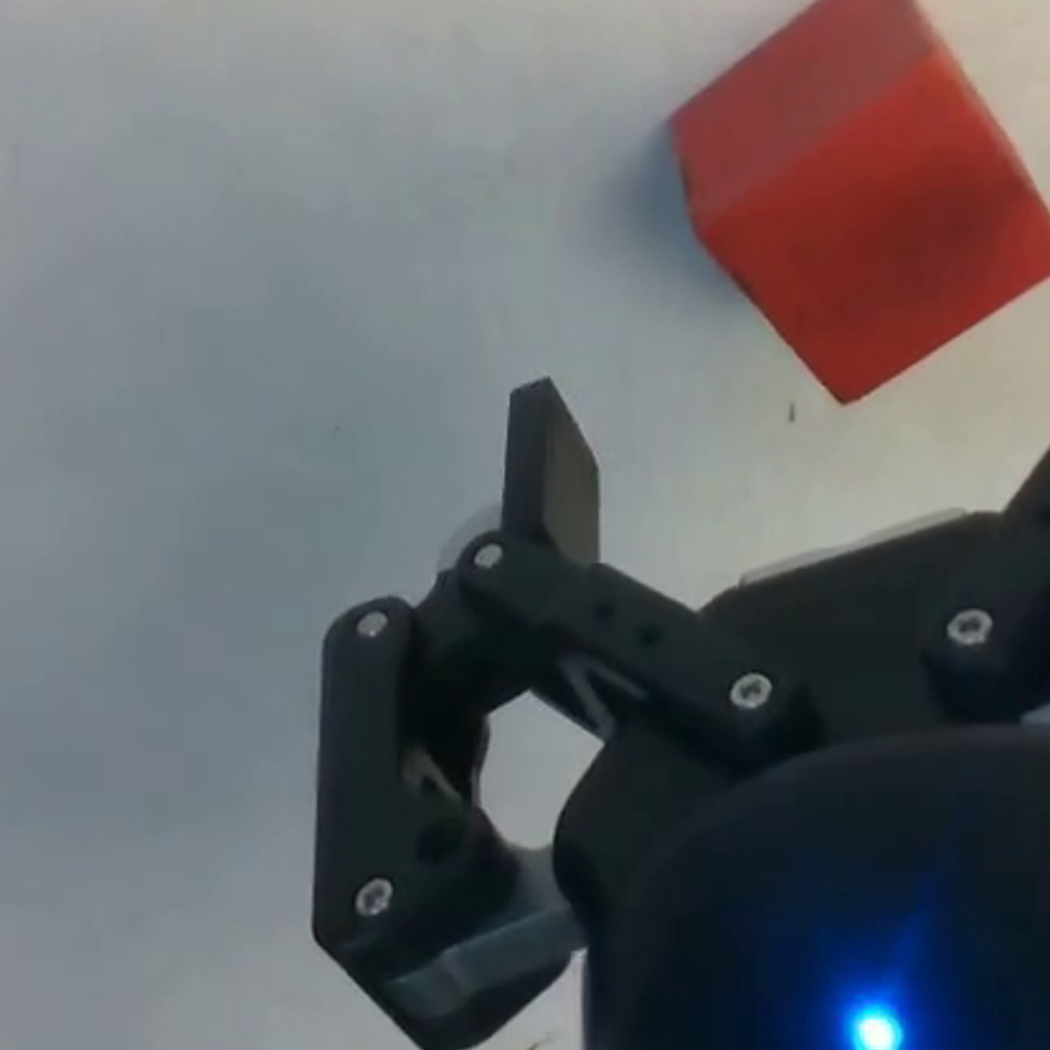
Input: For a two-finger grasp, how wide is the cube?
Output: ~2.0 inches
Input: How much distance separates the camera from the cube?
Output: ~10.0 inches
